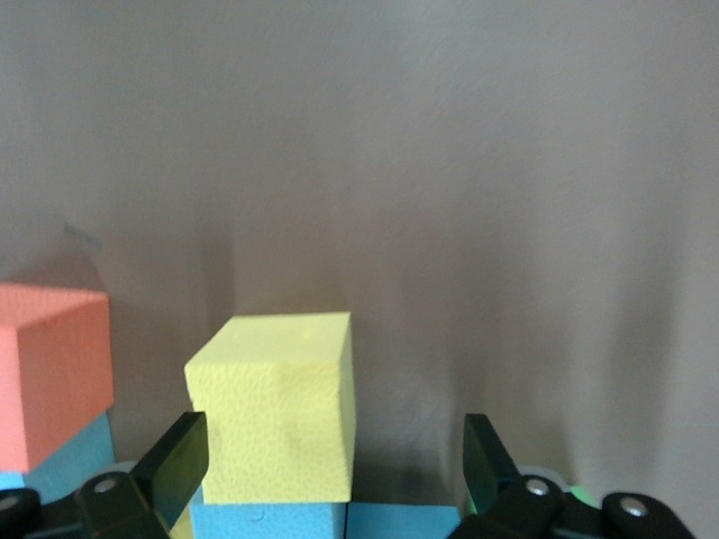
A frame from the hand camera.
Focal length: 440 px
Question: What's the camera's distance to the spot at (648, 293)?
Answer: I'd say 8.5 in.

Question: Give the depth of the yellow block at (274, 404) relative to the camera.
Answer: It's 6.3 in away.

Question: the depth at the orange block at (49, 387)?
Answer: It's about 7.3 in away.

Question: For this image, determine the depth of the spot at (274, 204).
Answer: Roughly 8.3 in from the viewpoint.

